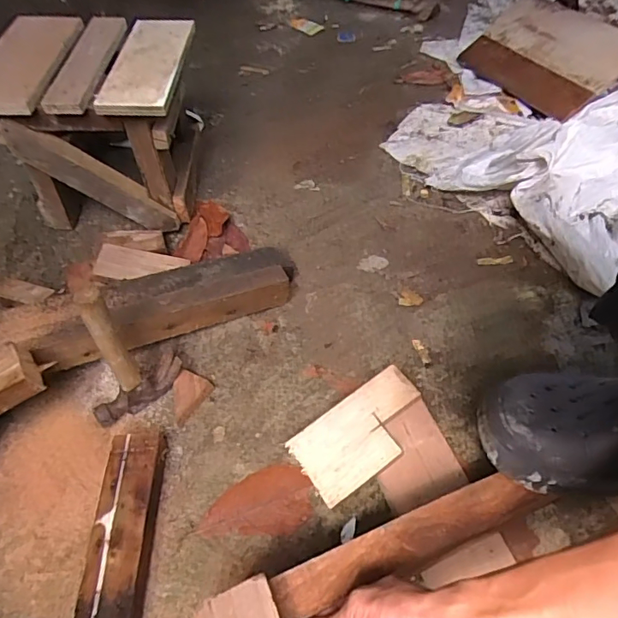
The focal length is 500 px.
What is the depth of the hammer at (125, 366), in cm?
61.4
